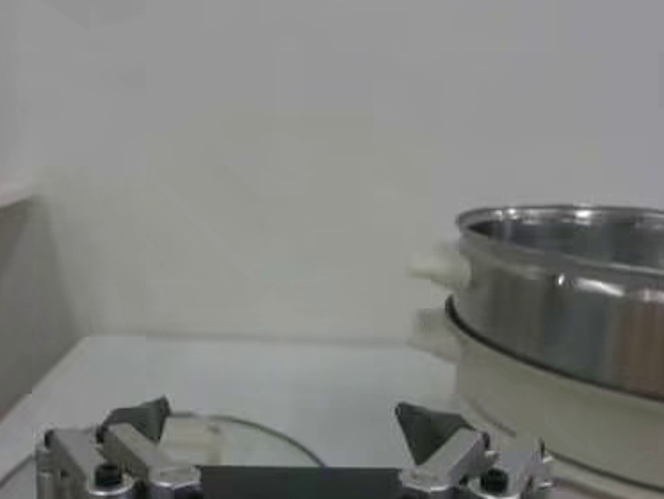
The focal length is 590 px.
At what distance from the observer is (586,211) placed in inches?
22.89

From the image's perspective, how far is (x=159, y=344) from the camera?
75.0cm

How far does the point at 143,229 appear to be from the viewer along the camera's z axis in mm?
768

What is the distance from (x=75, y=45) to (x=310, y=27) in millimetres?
299

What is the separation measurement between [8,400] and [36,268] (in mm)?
212

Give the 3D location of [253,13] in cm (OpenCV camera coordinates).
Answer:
(-9.8, -28.8, 71.7)

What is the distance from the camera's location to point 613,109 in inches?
29.28

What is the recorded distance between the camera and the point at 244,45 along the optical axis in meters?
0.72

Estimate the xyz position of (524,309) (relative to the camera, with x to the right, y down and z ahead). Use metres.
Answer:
(0.122, 0.039, 0.392)

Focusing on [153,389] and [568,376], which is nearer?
[568,376]

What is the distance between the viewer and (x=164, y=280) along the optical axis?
30.85 inches

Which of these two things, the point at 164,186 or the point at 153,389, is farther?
the point at 164,186

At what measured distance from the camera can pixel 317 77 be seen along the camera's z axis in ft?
2.41

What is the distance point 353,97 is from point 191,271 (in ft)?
1.02

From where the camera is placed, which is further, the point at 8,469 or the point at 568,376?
the point at 8,469

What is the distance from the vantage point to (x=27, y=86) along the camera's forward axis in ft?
2.39

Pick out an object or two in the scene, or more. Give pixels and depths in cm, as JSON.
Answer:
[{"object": "steel pot wall side-on", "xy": [643, 303], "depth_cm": 34.1}]

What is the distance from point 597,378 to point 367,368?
37.8cm
